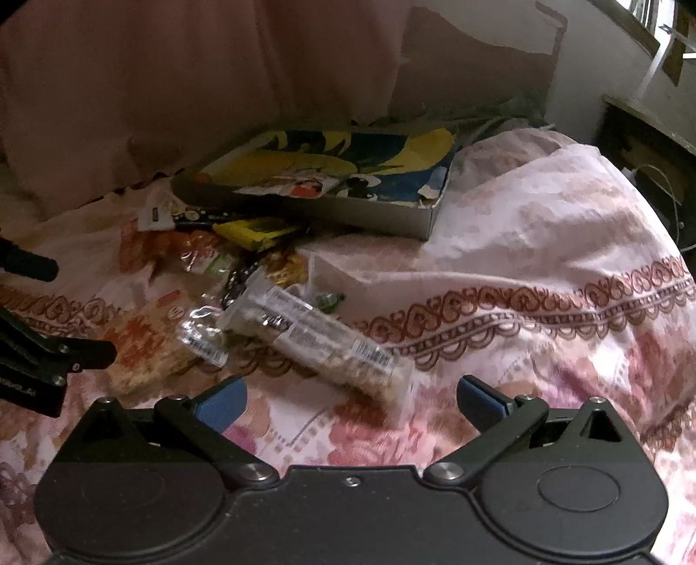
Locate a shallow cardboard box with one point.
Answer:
[331, 182]

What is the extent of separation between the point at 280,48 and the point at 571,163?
45.8cm

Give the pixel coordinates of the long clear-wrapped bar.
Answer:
(322, 343)

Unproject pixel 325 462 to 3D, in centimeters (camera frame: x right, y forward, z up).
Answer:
(-1.9, 20.1, -11.0)

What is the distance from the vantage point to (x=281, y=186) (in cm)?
31.8

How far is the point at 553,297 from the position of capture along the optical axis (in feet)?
0.846

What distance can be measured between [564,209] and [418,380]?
0.234m

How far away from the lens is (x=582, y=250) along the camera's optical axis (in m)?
0.276

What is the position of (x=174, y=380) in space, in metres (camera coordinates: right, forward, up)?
(-0.135, 0.215, -0.060)

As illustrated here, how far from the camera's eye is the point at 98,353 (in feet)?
0.459

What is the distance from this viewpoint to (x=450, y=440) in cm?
22.5

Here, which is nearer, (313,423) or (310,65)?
(313,423)

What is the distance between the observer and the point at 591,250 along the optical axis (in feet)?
0.898

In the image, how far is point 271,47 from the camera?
0.394 meters

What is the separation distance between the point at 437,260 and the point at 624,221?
23.2 centimetres

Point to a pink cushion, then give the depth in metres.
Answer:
[196,86], 0.408 metres

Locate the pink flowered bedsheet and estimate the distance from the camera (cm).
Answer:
[544, 260], 28.2 cm

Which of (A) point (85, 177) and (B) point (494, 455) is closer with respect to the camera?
(B) point (494, 455)

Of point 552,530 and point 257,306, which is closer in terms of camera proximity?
point 552,530

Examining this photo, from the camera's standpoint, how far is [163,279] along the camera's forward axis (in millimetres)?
270

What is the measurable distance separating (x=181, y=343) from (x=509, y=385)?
0.245 metres
